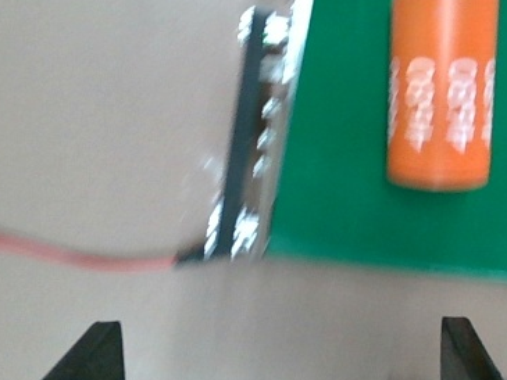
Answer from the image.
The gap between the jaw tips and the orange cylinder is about 13.1 centimeters.
